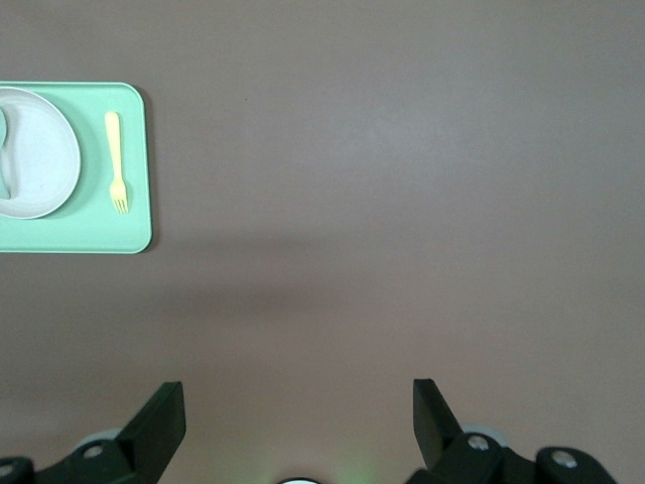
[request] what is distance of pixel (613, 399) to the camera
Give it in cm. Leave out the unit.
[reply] 66.7
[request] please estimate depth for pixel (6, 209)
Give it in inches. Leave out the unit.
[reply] 24.6
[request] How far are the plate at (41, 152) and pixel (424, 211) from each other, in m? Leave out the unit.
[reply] 0.617
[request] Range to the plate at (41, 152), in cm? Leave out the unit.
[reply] 61.5
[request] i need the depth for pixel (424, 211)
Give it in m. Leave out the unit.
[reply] 0.620
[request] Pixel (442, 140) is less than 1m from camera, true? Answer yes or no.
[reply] Yes.
